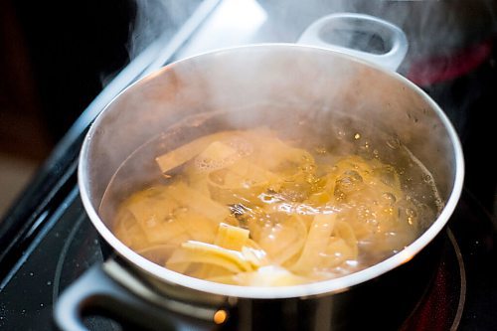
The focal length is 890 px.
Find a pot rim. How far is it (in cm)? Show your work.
Position in the image: (277, 290)
Edge pixels: (92, 222), (459, 195)
Size in pixels = √((459 − 92)² + (222 − 195)²) = 368 px
Actual size ≈ 17.5 cm
Distance = focal length × actual size ÷ size in pixels = 890 × 17.5 ÷ 368 = 42.3 cm
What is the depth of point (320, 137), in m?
0.606
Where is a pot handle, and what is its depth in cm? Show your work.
Position in the image: (113, 306)
Edge pixels: (60, 296), (213, 324)
Size in pixels = √((213 − 60)² + (324 − 296)²) = 156 px
Actual size ≈ 7.4 cm
Distance = focal length × actual size ÷ size in pixels = 890 × 7.4 ÷ 156 = 42.2 cm
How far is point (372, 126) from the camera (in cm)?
60.6
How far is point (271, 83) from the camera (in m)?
0.624
